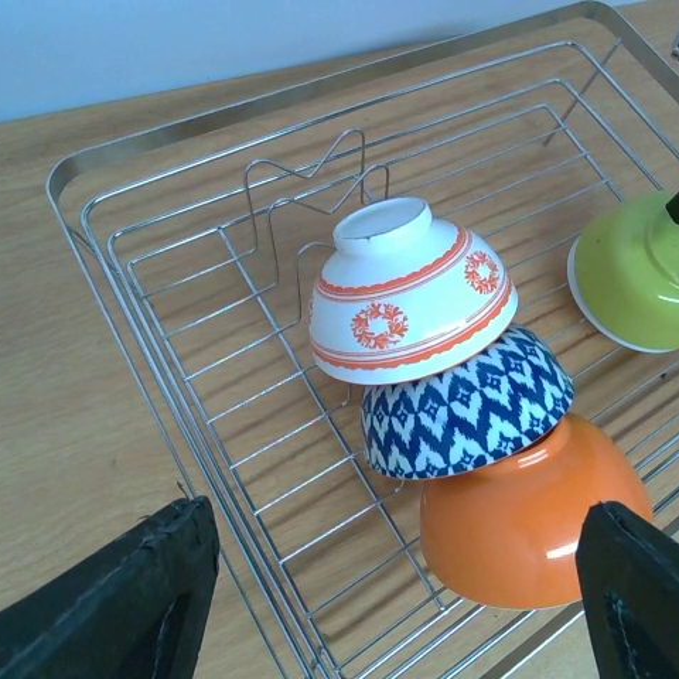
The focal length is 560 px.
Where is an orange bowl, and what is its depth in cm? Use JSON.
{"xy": [500, 524], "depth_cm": 23.7}
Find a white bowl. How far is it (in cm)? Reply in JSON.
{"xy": [415, 293], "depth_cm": 24.7}
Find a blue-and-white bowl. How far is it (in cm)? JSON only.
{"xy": [449, 423], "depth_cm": 24.6}
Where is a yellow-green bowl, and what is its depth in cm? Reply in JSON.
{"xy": [654, 282], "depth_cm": 34.3}
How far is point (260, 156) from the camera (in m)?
0.43
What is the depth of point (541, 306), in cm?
42.5
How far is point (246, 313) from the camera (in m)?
0.38
